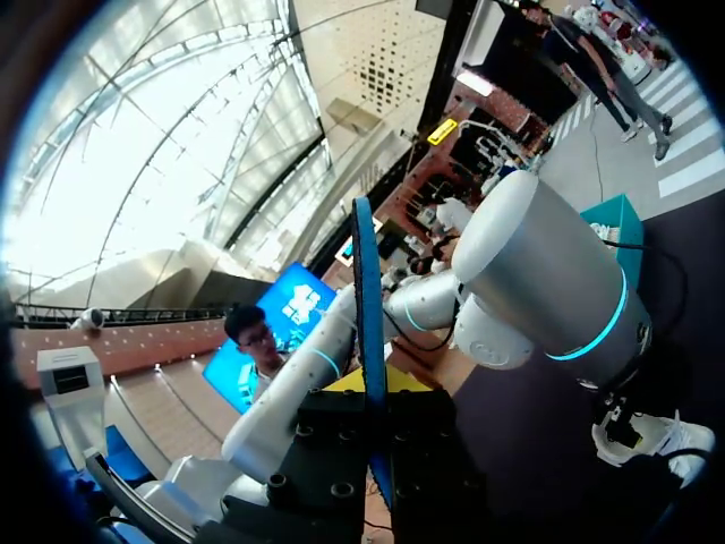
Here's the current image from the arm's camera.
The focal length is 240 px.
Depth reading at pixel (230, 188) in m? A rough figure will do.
4.3
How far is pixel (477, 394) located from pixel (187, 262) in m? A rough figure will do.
5.6
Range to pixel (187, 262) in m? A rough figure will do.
4.0
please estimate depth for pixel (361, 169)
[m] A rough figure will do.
6.2
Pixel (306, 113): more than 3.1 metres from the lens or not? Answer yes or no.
yes
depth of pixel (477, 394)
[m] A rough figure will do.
0.7
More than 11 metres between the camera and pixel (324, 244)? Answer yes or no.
no
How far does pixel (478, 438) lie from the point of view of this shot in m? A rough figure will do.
0.6
